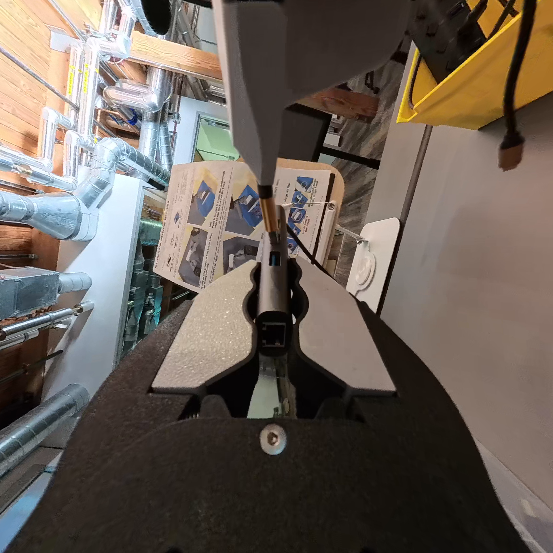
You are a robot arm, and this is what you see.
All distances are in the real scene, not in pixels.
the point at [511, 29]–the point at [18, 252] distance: 145 inches
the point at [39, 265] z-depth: 103 inches
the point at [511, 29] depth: 7 inches
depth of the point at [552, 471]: 7 inches
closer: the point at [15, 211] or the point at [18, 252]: the point at [15, 211]
